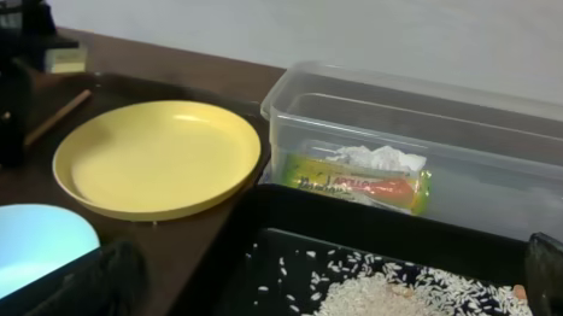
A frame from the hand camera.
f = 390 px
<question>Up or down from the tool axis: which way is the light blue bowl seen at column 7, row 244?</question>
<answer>Go down.</answer>
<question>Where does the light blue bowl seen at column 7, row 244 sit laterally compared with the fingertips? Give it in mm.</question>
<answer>It comes to 211mm to the left.</answer>
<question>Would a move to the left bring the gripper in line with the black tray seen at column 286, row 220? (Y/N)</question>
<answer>Y</answer>
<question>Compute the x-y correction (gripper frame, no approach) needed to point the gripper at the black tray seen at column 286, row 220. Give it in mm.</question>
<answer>It's 31mm to the left and 131mm down.</answer>
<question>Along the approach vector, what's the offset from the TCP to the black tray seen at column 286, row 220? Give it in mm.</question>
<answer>About 190mm, forward only.</answer>
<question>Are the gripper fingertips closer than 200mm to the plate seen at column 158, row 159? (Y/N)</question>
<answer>N</answer>
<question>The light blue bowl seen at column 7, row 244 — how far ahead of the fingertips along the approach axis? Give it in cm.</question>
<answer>13.0cm more.</answer>
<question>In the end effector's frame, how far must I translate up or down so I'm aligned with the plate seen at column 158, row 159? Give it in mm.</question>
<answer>Shift 118mm down.</answer>
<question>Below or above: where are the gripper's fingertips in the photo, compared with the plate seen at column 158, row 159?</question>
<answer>In the photo, the gripper's fingertips are below the plate seen at column 158, row 159.</answer>
